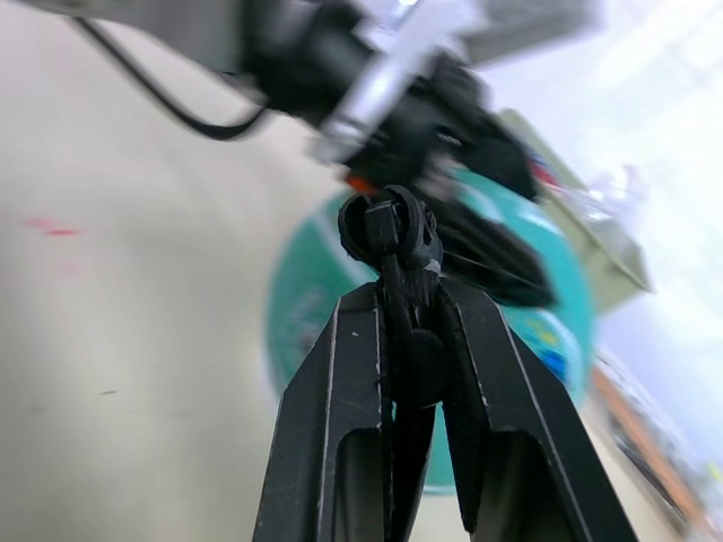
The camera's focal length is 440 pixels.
The hose fitting at pixel (390, 232) is at a depth of 9.3 centimeters.
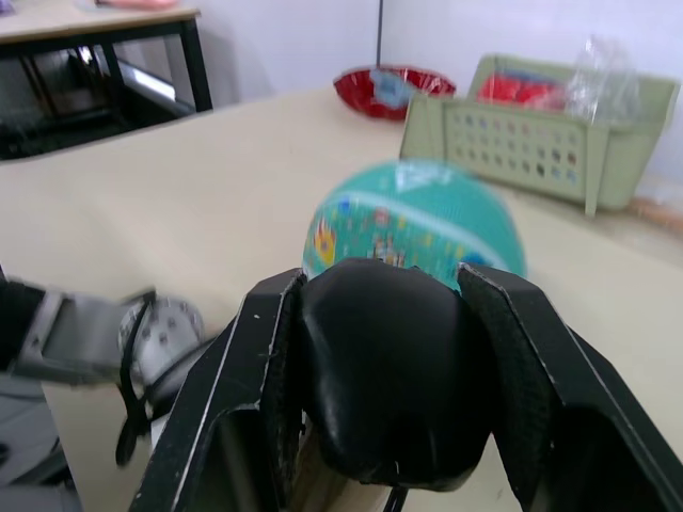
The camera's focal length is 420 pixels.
The black T-handle at pixel (390, 373) is at a depth of 6.6 centimeters.
